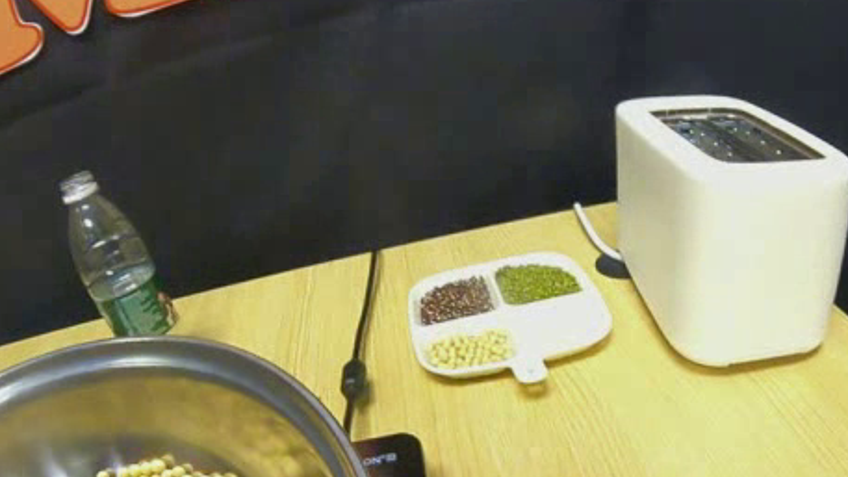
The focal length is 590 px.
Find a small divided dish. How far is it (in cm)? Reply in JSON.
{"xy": [540, 329], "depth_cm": 45.8}
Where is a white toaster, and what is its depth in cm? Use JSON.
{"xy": [730, 180], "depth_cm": 29.8}
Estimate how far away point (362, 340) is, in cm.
51.5
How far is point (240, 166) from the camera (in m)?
0.643
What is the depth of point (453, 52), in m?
0.592
